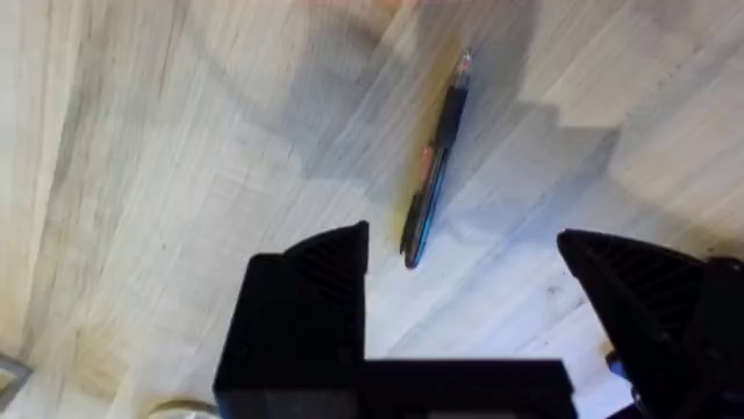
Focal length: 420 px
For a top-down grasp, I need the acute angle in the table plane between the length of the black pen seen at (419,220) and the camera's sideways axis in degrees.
80
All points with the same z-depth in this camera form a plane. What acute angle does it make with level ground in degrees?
32
